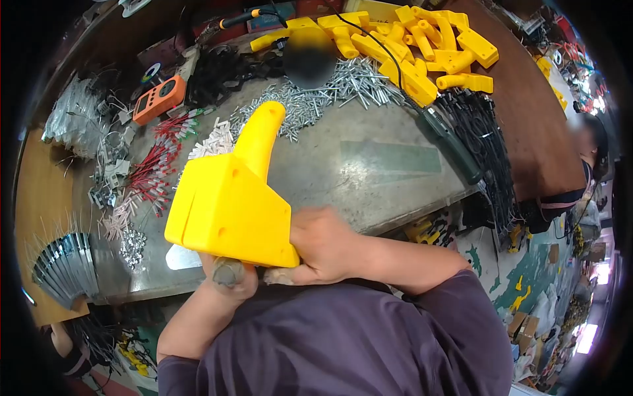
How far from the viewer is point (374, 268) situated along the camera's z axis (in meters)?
0.233

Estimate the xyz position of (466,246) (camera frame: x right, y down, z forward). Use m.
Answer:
(1.101, 0.307, 1.216)

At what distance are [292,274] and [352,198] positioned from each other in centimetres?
17.7

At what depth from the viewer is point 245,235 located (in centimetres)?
13.0

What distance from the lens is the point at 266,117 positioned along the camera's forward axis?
0.547 feet

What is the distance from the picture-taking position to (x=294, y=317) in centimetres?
20.8

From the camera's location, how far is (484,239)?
1244mm

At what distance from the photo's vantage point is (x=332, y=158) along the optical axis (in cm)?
32.6

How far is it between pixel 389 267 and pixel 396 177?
168mm

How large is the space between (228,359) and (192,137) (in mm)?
358

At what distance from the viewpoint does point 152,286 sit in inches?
10.46

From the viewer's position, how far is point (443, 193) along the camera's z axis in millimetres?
341

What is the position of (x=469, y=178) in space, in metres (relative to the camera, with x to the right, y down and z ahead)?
(0.312, -0.058, 0.336)

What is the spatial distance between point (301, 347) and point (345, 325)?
0.170 ft

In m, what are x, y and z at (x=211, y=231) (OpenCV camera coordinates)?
(-0.056, 0.013, 0.093)

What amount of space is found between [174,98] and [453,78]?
1.917 feet

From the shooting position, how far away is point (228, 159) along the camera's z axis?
104 millimetres
